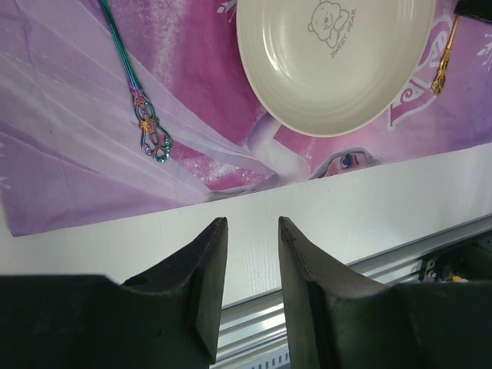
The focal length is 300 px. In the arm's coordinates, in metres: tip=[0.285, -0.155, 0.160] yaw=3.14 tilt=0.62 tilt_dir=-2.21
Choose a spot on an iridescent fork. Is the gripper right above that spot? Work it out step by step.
Iridescent fork: at (157, 147)
Going straight down, the gripper lands at: (192, 152)
Error right in the picture ≈ -0.029 m
Error up in the picture ≈ 0.008 m
Picture right, in the arm's axes = (cos(yaw), sin(yaw)) = (cos(3.14), sin(3.14)) = (-1.000, 0.002)
Picture up, in the arm's axes = (-sin(yaw), cos(yaw)) = (-0.002, -1.000)
Move = error right × picture right + error up × picture up = -0.029 × (-1.000, 0.002) + 0.008 × (-0.002, -1.000) = (0.029, -0.008) m
Goal = tip + move = (0.285, -0.155) + (0.029, -0.008) = (0.314, -0.163) m
Length of the move = √(0.029² + (-0.008)²) = 0.030 m
Lined up (within 0.02 m)? 0.030 ≥ 0.02, so no
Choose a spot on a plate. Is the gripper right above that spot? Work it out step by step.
Plate: at (327, 64)
Going straight down, the gripper lands at: (192, 152)
Error right in the picture ≈ 0.135 m
Error up in the picture ≈ 0.072 m
Picture right, in the arm's axes = (cos(yaw), sin(yaw)) = (cos(3.14), sin(3.14)) = (-1.000, 0.002)
Picture up, in the arm's axes = (-sin(yaw), cos(yaw)) = (-0.002, -1.000)
Move = error right × picture right + error up × picture up = 0.135 × (-1.000, 0.002) + 0.072 × (-0.002, -1.000) = (-0.135, -0.072) m
Goal = tip + move = (0.285, -0.155) + (-0.135, -0.072) = (0.150, -0.227) m
Length of the move = √((-0.135)² + (-0.072)²) = 0.153 m
Lined up (within 0.02 m)? 0.153 ≥ 0.02, so no
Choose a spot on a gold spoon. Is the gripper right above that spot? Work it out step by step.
Gold spoon: at (440, 81)
Going straight down, the gripper lands at: (192, 152)
Error right in the picture ≈ 0.298 m
Error up in the picture ≈ 0.052 m
Picture right, in the arm's axes = (cos(yaw), sin(yaw)) = (cos(3.14), sin(3.14)) = (-1.000, 0.002)
Picture up, in the arm's axes = (-sin(yaw), cos(yaw)) = (-0.002, -1.000)
Move = error right × picture right + error up × picture up = 0.298 × (-1.000, 0.002) + 0.052 × (-0.002, -1.000) = (-0.298, -0.051) m
Goal = tip + move = (0.285, -0.155) + (-0.298, -0.051) = (-0.013, -0.206) m
Length of the move = √((-0.298)² + (-0.051)²) = 0.302 m
Lined up (within 0.02 m)? 0.302 ≥ 0.02, so no
